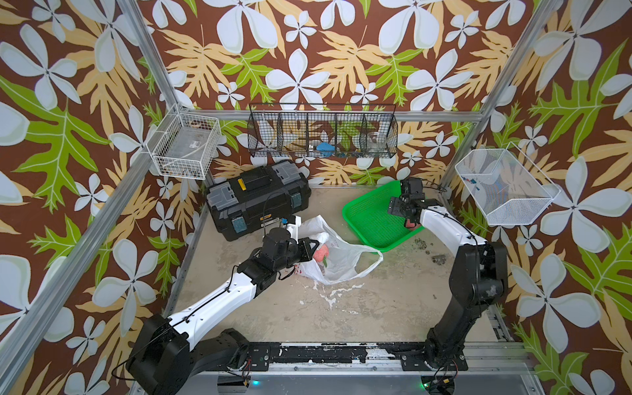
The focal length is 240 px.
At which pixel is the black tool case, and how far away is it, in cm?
(239, 207), 92.0 cm
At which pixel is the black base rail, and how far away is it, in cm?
(409, 356), 75.5 cm
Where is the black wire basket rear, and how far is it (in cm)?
(296, 130), 99.5 cm
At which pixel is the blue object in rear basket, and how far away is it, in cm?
(326, 149), 96.1 cm
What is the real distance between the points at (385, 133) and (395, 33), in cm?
33.8
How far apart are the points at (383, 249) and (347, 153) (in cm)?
39.8
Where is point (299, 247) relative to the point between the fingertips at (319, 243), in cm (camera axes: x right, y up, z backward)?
-5.9, 0.0, 8.5
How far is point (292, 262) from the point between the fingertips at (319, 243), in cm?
14.0
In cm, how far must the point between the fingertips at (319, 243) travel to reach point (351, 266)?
17.2
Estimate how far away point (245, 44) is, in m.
0.770
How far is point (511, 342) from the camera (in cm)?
83.3
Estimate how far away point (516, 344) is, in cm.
80.8
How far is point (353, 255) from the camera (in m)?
0.891
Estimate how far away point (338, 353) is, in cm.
76.9
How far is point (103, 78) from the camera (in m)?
0.619
